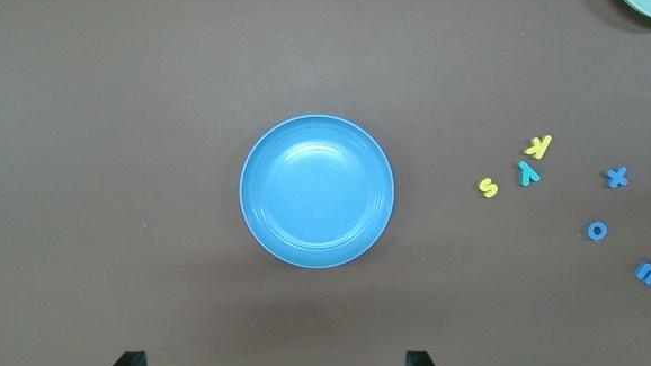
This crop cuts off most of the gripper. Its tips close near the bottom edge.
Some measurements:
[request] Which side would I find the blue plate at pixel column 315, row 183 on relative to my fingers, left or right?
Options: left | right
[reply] right
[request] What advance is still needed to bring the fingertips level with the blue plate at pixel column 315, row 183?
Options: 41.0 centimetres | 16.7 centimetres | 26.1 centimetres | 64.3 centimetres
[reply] 41.0 centimetres
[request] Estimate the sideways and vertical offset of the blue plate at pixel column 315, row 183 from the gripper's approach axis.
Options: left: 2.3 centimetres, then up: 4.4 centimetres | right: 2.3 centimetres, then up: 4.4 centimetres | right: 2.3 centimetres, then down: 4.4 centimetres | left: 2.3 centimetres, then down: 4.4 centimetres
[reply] right: 2.3 centimetres, then up: 4.4 centimetres
